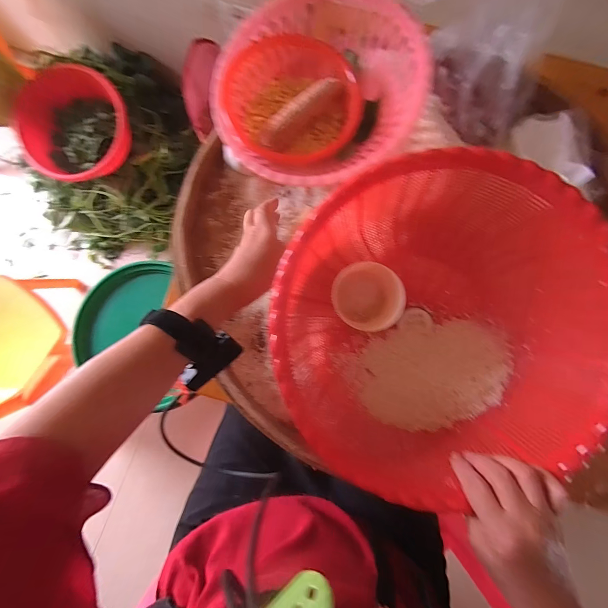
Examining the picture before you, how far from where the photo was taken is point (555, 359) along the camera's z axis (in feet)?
1.220

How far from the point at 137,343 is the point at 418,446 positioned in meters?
0.337

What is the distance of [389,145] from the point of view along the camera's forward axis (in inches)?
14.27

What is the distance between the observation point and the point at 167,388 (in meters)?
0.298

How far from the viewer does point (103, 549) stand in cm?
92.0

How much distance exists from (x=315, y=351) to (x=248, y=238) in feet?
0.554

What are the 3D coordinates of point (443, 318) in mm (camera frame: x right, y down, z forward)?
(188, 19, 418)

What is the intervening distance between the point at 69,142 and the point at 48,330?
1.778 feet

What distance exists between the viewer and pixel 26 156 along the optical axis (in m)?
0.902

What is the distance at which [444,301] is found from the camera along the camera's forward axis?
16.51 inches

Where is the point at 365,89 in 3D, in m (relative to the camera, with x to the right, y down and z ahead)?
(0.089, -0.311, 0.450)

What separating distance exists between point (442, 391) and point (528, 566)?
17.8 cm

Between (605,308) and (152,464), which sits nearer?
(605,308)

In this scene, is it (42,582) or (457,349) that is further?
(457,349)

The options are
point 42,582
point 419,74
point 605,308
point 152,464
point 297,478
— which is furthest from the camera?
point 152,464

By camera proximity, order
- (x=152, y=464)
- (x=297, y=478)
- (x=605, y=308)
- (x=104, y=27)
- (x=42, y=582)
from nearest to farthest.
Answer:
1. (x=42, y=582)
2. (x=605, y=308)
3. (x=297, y=478)
4. (x=152, y=464)
5. (x=104, y=27)

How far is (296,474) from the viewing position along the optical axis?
446mm

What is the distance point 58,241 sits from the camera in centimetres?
106.5

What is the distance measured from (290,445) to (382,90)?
497 mm

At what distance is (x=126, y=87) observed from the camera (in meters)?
0.902

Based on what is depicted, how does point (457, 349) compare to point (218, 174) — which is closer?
point (457, 349)

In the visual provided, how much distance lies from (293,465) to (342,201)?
1.213ft

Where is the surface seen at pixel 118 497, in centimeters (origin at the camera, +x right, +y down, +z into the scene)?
(-57.8, 60.3, 96.6)
